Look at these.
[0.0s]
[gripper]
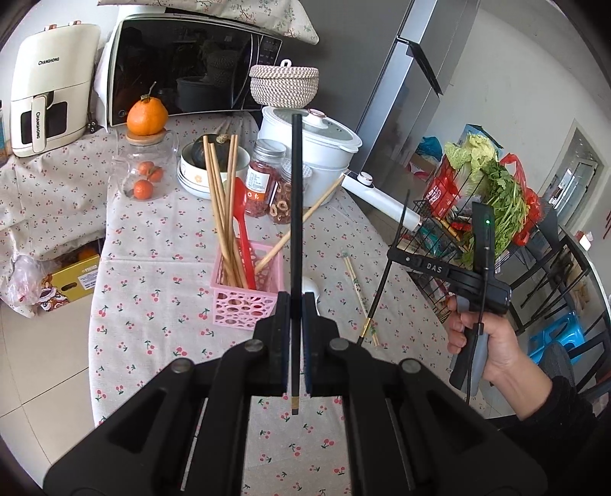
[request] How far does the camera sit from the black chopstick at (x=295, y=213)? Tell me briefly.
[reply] I'd say 0.126 meters.
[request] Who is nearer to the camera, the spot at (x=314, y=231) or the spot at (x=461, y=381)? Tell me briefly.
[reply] That would be the spot at (x=461, y=381).
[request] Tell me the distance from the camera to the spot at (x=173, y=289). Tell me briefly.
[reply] Maybe 0.296 meters.
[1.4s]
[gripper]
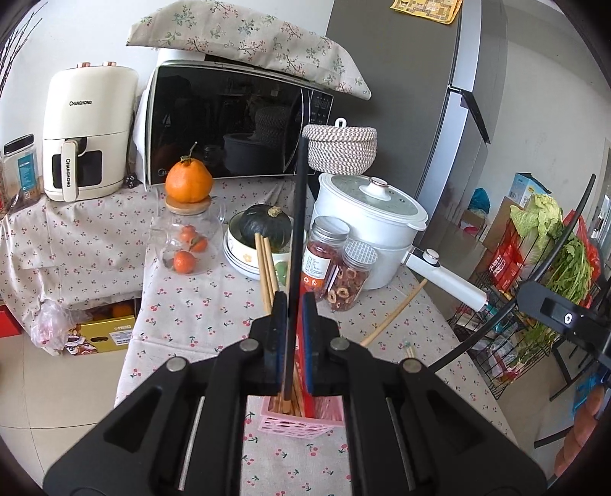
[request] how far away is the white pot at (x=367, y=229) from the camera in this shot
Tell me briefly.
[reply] Roughly 0.374 meters from the viewpoint.
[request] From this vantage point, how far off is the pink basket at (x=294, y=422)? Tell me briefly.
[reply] Approximately 0.154 meters.
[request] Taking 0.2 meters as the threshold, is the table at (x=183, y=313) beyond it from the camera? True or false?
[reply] true
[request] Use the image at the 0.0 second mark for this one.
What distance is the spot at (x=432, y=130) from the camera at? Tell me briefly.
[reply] It's roughly 2.099 meters from the lens.
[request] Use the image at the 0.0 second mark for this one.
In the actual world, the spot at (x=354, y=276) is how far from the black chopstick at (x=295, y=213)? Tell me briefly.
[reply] Straight line: 0.330 meters.
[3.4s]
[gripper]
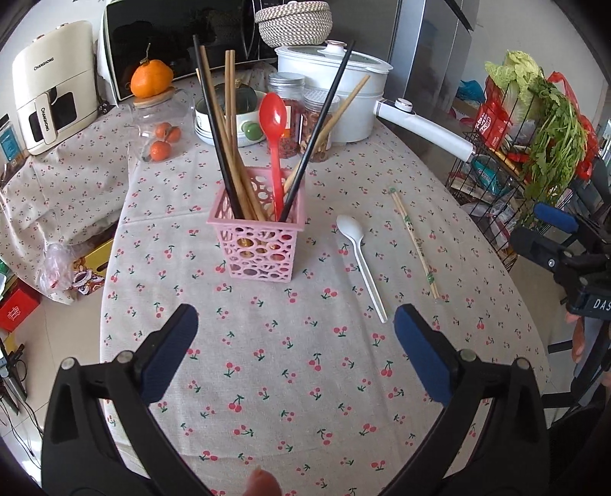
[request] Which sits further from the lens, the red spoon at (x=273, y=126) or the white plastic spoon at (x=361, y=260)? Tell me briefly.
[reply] The white plastic spoon is further.
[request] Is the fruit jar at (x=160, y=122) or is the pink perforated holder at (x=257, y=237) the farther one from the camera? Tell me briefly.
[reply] The fruit jar.
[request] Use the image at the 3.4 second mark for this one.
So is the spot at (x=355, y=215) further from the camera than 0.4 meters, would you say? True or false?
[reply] false
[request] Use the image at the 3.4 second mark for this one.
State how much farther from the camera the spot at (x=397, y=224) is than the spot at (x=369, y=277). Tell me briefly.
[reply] Looks like 0.059 meters.
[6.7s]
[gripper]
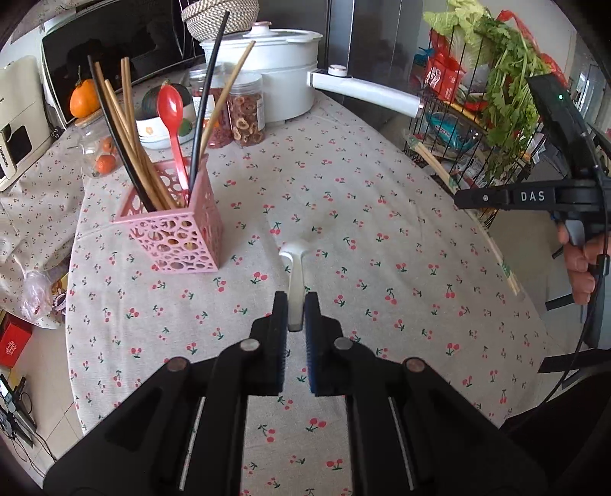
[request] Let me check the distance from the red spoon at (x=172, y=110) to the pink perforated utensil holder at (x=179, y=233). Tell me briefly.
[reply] Somewhere around 0.116 meters.
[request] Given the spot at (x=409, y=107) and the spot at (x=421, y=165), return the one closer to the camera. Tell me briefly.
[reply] The closer one is the spot at (x=409, y=107).
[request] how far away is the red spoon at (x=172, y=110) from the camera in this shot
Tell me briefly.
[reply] The depth is 0.171 meters.
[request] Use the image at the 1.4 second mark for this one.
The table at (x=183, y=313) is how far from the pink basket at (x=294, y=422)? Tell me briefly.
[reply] The distance is about 0.241 meters.
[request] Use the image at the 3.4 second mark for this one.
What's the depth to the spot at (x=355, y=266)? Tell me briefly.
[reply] It's roughly 0.274 meters from the lens.
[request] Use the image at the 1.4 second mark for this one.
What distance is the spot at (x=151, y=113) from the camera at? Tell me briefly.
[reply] 0.319 meters from the camera.
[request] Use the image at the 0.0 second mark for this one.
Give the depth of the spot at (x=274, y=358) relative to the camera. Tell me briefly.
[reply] Depth: 0.073 meters.
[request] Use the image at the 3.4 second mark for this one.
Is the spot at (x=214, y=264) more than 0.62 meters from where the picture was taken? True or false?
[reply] false
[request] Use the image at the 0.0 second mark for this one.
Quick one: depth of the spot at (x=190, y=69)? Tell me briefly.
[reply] Approximately 0.392 meters.
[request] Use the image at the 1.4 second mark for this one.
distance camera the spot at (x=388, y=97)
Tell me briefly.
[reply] The depth is 0.585 meters.
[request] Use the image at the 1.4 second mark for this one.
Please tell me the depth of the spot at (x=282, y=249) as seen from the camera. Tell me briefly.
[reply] I'd say 0.412 meters.
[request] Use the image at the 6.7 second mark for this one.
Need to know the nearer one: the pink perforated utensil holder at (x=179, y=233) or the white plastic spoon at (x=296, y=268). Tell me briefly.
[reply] Should be the white plastic spoon.
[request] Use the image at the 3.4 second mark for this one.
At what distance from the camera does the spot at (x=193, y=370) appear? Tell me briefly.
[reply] The camera is 0.186 meters from the spot at (x=193, y=370).
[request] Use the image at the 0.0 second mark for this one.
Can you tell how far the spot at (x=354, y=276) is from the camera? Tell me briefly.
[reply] Around 0.426 meters.
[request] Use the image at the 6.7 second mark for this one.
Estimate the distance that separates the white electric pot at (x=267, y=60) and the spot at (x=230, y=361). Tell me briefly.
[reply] Around 0.396 meters, point to point.
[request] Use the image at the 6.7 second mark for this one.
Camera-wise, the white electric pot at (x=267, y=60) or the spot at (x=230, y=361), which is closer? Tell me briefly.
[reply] The spot at (x=230, y=361) is closest.
